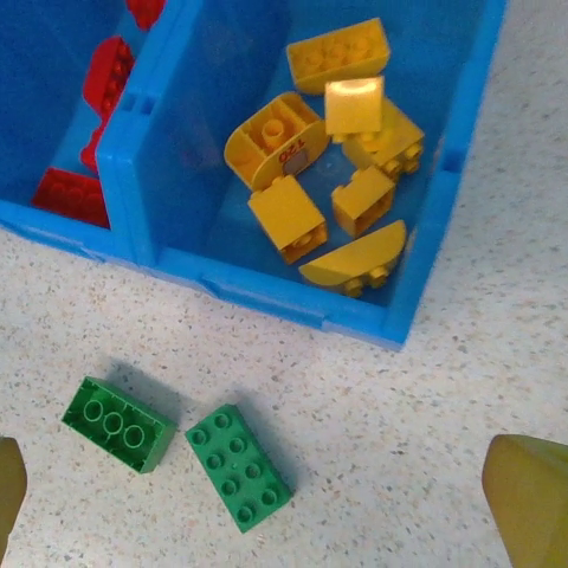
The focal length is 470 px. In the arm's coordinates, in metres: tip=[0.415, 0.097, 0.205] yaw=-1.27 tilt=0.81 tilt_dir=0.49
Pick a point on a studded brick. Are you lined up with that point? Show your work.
Studded brick: at (237, 465)
Where the gripper would land if lowered vertically: (317, 450)
Error right in the picture ≈ -0.044 m
Error up in the picture ≈ -0.007 m
Picture right, in the arm's axes = (cos(yaw), sin(yaw)) = (cos(-1.27), sin(-1.27)) = (0.296, -0.955)
Picture up, in the arm's axes = (-sin(yaw), cos(yaw)) = (0.955, 0.296)
Move = error right × picture right + error up × picture up = -0.044 × (0.296, -0.955) + (-0.007) × (0.955, 0.296) = (-0.020, 0.040) m
New position = tip + move = (0.415, 0.097) + (-0.020, 0.040) = (0.395, 0.137) m
Length of the move = √((-0.020)² + 0.040²) = 0.045 m
Lined up (within 0.02 m)? 0.045 ≥ 0.02, so no
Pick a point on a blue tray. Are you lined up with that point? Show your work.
Blue tray: at (256, 290)
Where the gripper would land if lowered vertically: (317, 450)
Error right in the picture ≈ -0.024 m
Error up in the picture ≈ 0.081 m
Picture right, in the arm's axes = (cos(yaw), sin(yaw)) = (cos(-1.27), sin(-1.27)) = (0.296, -0.955)
Picture up, in the arm's axes = (-sin(yaw), cos(yaw)) = (0.955, 0.296)
Move = error right × picture right + error up × picture up = -0.024 × (0.296, -0.955) + 0.081 × (0.955, 0.296) = (0.070, 0.047) m
New position = tip + move = (0.415, 0.097) + (0.070, 0.047) = (0.485, 0.144) m
Length of the move = √(0.070² + 0.047²) = 0.084 m
Lined up (within 0.02 m)? 0.084 ≥ 0.02, so no
